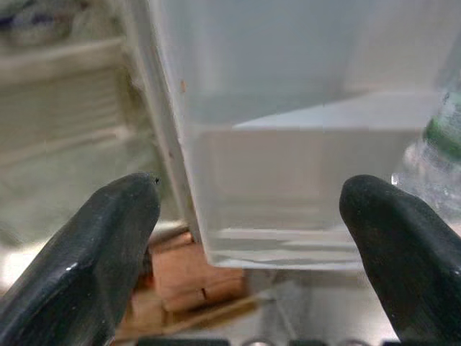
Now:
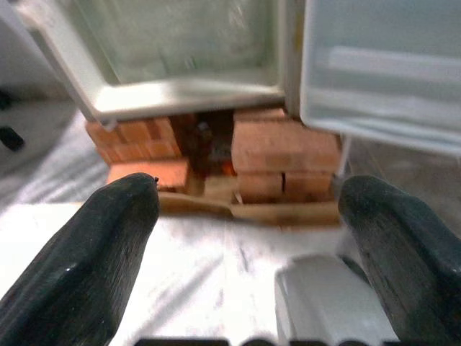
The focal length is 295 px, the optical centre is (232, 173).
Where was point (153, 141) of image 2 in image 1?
hidden
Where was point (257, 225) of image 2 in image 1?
[190, 331]
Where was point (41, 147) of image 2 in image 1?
out of view
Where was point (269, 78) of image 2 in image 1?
[171, 211]
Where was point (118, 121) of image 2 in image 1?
hidden
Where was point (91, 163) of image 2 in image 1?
out of view
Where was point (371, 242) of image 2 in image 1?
on the gripper
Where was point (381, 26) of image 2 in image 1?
[250, 215]
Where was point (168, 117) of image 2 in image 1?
hidden
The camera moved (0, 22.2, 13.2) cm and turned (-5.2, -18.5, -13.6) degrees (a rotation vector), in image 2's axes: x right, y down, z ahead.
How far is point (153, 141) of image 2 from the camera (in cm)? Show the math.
Same point in image 1: hidden, so can't triangulate
Estimated depth ≈ 72.8 cm
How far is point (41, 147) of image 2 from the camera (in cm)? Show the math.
Same point in image 1: out of view, so can't triangulate
Estimated depth ≈ 97.8 cm
